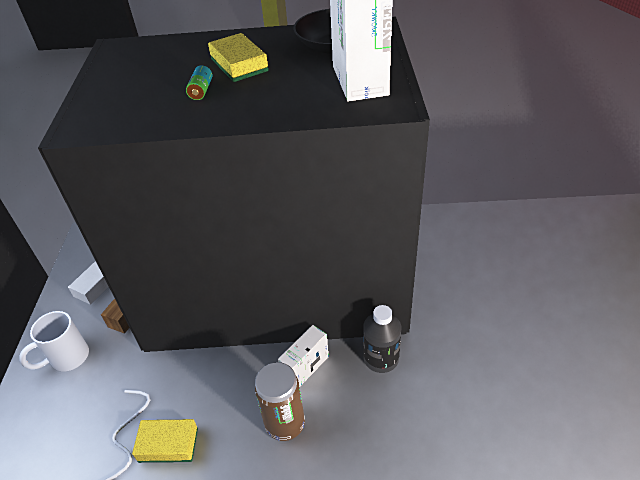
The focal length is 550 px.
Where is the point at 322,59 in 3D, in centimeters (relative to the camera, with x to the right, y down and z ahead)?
(0.4, -27.1, 82.7)

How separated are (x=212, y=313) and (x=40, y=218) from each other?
5.283 feet

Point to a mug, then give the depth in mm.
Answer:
(59, 349), 964 mm

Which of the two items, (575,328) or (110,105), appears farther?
(575,328)

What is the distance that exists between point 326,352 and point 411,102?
1.540 ft

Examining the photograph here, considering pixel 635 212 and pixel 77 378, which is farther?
pixel 635 212

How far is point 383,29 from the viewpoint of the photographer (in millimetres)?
677

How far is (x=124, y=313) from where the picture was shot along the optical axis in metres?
0.949

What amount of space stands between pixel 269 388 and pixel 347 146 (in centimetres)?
36.6

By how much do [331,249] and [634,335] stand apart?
0.585 meters

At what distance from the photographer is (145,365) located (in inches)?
39.61

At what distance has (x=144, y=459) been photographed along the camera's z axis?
868 mm

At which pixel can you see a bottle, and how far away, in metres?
(381, 340), 0.901 metres

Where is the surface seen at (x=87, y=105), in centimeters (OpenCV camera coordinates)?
(-32.6, -18.8, 77.2)

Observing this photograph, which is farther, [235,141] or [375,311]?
[375,311]

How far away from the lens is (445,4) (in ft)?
11.368

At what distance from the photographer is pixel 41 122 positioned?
9.044ft

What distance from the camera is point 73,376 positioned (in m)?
0.998

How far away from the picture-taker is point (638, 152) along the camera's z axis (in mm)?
2311
